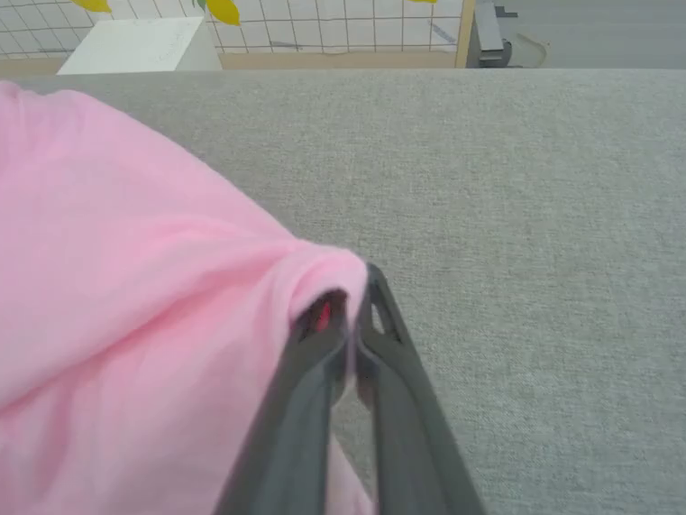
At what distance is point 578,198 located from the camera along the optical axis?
0.721 feet

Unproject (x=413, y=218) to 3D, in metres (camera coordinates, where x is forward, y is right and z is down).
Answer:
(0.220, 0.035, -0.019)

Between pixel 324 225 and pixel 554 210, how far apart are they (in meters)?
0.112

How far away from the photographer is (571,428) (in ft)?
0.532

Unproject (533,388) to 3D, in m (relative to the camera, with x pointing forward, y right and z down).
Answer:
(0.171, 0.071, 0.049)

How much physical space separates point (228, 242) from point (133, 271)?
0.036 meters

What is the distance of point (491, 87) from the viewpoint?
0.929 feet

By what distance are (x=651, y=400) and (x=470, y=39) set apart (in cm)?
73.4

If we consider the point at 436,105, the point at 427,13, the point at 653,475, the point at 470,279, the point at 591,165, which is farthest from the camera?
the point at 427,13

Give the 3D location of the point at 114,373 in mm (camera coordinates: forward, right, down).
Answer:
(149, -77, 39)

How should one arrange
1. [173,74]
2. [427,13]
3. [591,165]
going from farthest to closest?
[427,13], [173,74], [591,165]

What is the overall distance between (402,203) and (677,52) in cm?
92.8

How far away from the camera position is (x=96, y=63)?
0.736 meters

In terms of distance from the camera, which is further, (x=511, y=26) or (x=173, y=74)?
(x=511, y=26)

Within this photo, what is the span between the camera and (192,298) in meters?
0.150

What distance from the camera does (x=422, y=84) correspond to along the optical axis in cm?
29.1

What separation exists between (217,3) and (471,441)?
82.7 cm

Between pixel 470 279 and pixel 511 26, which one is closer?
pixel 470 279

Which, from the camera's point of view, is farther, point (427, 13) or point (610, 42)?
point (610, 42)

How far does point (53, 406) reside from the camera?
148 mm

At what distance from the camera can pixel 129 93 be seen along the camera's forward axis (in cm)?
31.3

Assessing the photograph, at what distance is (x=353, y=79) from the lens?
301mm

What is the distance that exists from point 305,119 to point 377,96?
0.169 feet
